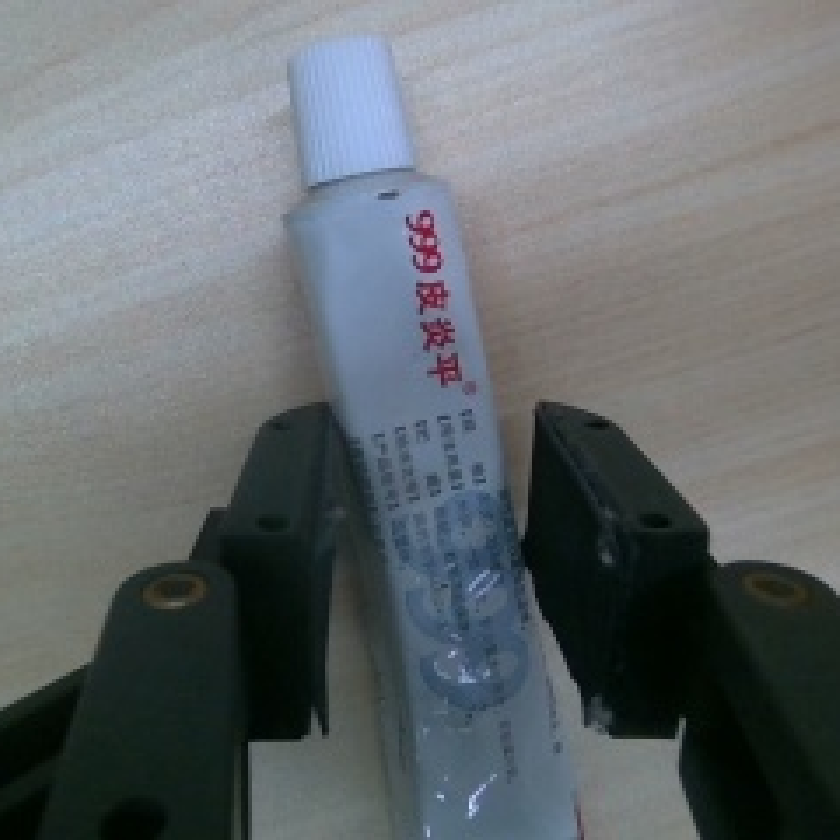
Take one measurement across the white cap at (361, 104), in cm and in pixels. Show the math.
Real size ≈ 1.3 cm
Edges: (295, 118), (402, 97)
Size in the image = √((402 - 295)² + (118 - 97)²) = 109 px
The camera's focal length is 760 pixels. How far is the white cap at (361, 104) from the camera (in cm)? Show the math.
Depth = focal length × real size / size in the image = 760 × 1.3 / 109 = 9.1 cm
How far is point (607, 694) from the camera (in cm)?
7.4
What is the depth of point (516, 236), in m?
0.110
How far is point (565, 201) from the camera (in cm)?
11.0
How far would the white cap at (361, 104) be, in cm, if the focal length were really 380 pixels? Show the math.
Depth = focal length × real size / size in the image = 380 × 1.3 / 109 = 4.5 cm
